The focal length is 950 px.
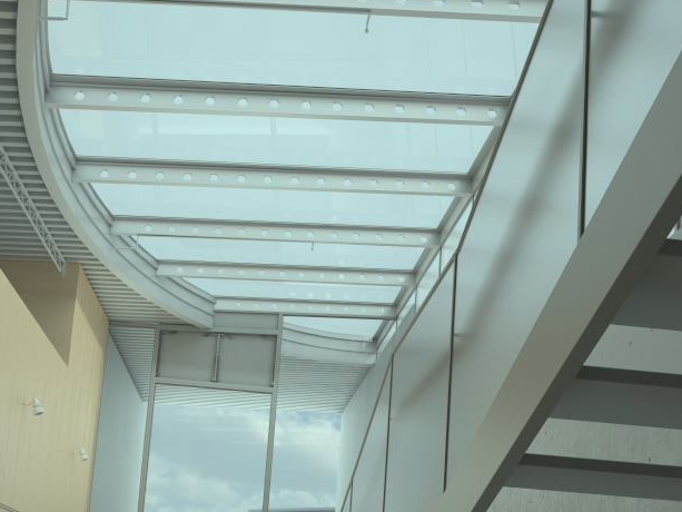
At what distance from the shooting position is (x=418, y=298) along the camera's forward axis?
46.5 ft

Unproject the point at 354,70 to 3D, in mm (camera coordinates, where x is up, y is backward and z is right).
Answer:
(1620, -9202, 114)

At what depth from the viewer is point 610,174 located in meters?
2.28

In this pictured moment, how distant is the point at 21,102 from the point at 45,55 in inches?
18.5

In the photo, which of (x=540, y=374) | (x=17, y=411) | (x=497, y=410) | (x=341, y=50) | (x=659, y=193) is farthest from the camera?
(x=17, y=411)

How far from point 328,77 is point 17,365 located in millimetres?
4158

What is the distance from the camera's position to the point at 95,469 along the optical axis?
14629 mm

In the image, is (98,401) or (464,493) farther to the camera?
(98,401)

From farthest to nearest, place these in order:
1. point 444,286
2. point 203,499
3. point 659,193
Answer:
point 203,499
point 444,286
point 659,193

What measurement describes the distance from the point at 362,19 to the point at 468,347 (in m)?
5.46

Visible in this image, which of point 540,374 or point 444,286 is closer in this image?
point 540,374

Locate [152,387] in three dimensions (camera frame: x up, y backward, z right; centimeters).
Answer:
(-211, -1517, -305)

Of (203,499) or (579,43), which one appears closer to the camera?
(579,43)

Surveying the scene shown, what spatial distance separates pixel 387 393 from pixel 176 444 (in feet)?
33.6

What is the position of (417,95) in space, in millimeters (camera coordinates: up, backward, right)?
(1469, -9611, 724)

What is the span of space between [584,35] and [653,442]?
11.1 feet

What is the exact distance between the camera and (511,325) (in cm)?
294

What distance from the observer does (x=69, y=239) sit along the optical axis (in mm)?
11890

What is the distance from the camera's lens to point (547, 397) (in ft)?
8.11

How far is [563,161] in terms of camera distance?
2.66 m

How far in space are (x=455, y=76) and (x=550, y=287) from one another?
6.93 m

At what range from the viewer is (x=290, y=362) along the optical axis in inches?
615

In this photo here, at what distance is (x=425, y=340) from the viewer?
14.3 ft
